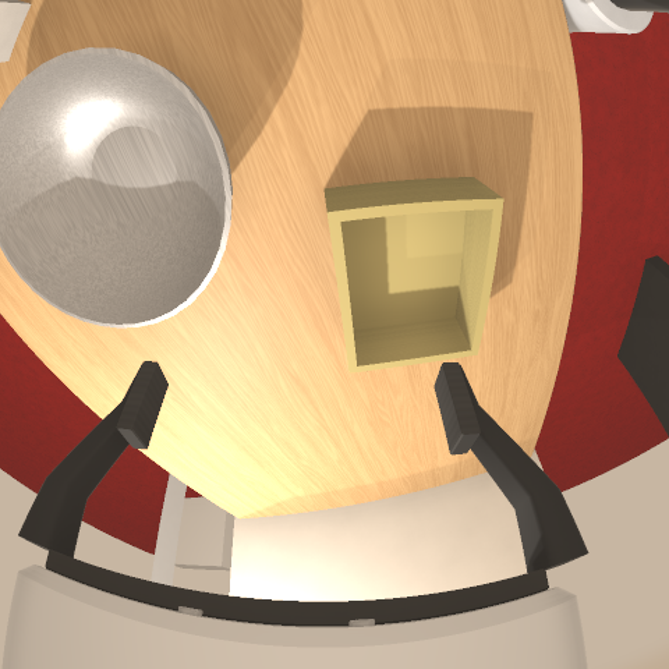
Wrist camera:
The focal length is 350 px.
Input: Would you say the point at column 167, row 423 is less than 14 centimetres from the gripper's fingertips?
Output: no
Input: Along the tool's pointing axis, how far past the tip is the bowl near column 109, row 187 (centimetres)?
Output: 13.0 centimetres.
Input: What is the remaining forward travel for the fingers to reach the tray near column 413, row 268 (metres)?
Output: Close to 0.137 metres.
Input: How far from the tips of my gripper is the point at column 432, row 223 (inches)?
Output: 6.4 inches, roughly.
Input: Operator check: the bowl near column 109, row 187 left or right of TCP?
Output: The answer is left.
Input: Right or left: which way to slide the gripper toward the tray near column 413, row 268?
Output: That's right.
